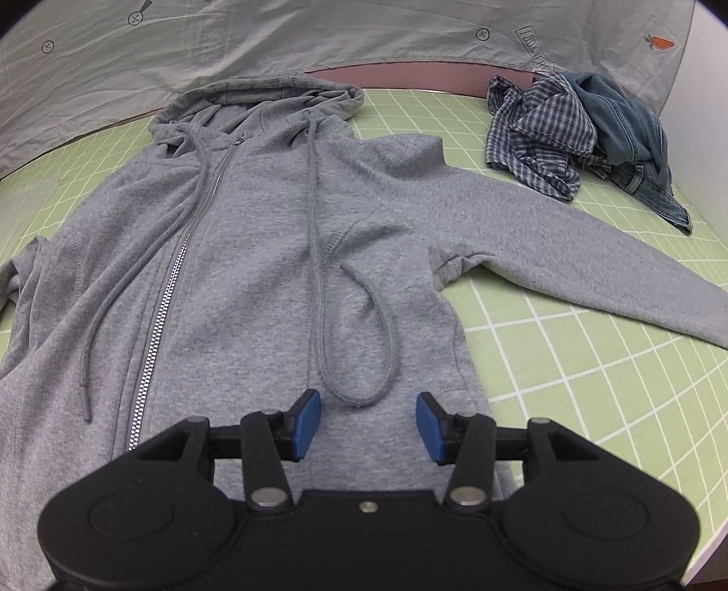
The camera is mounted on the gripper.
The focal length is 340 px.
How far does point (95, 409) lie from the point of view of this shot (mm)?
137
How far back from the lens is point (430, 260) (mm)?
215
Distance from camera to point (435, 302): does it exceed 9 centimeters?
yes
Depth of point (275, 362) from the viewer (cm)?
17.4
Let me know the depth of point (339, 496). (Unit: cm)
5.6
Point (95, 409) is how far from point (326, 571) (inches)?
7.0
